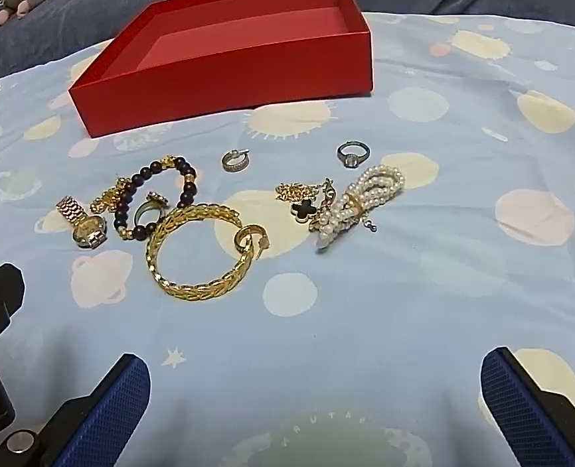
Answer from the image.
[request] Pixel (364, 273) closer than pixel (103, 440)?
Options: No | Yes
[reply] No
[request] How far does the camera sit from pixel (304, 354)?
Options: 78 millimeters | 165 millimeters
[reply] 165 millimeters
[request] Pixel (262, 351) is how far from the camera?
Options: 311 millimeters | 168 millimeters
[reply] 168 millimeters
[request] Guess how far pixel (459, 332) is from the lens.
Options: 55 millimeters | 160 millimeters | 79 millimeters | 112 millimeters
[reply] 160 millimeters
